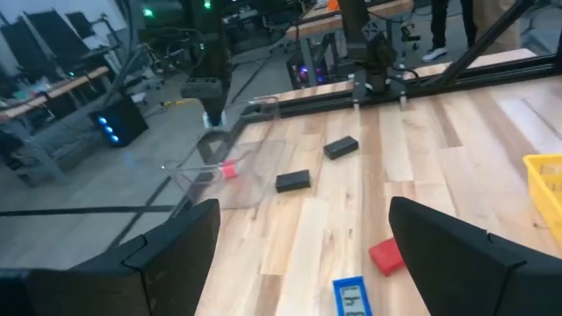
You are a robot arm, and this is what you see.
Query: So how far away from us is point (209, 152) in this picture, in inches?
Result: 28.0 inches
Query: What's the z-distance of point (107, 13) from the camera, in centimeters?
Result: 429.6 centimeters
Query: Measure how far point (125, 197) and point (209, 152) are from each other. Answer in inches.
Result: 86.5 inches
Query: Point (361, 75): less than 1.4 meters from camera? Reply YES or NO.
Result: YES
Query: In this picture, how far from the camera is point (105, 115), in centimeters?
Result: 337.2 centimeters
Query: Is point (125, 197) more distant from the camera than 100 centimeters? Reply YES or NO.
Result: YES
